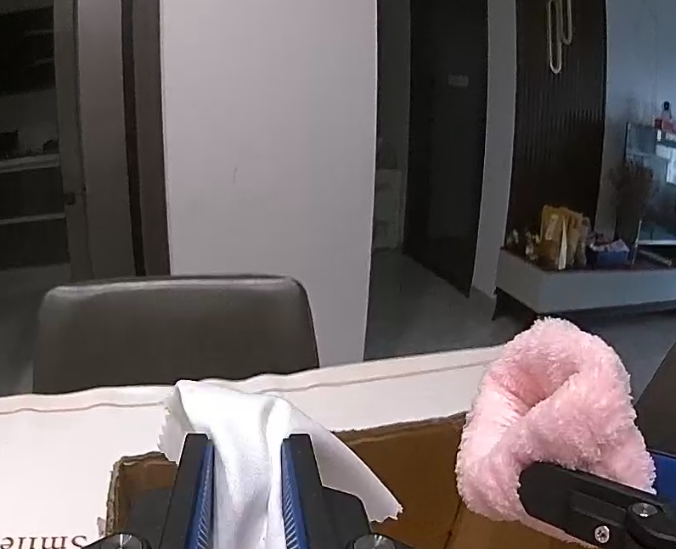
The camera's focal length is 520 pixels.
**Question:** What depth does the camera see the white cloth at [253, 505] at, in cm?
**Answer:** Around 11.5 cm.

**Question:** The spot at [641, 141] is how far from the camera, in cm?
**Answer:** 265.9 cm from the camera.

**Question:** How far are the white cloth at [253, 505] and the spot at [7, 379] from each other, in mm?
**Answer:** That's roughly 2091 mm.

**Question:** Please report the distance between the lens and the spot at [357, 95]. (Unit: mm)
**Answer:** The camera is 1396 mm from the spot at [357, 95].

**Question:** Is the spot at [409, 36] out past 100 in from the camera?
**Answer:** yes

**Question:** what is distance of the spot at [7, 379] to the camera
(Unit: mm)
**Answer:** It's about 1735 mm away.

